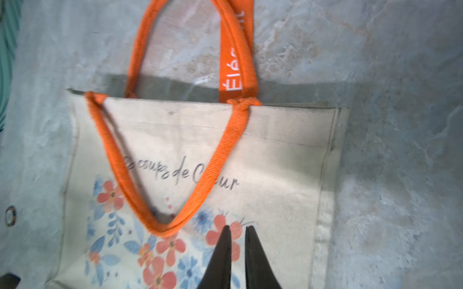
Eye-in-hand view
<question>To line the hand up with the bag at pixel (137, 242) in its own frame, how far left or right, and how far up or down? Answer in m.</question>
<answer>Left by 0.128 m / down by 0.115 m.</answer>
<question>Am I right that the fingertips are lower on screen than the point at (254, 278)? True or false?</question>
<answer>False.</answer>
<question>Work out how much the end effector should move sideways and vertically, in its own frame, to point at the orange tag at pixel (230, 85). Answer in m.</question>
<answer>Left by 0.006 m / up by 0.061 m.</answer>
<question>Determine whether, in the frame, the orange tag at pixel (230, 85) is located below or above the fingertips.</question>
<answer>Above.</answer>
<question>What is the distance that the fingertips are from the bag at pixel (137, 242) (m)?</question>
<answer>Roughly 0.187 m.</answer>
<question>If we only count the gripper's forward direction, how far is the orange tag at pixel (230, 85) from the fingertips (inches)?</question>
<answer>Roughly 4.9 in.</answer>
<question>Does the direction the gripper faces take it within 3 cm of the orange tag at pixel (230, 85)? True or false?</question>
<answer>False.</answer>
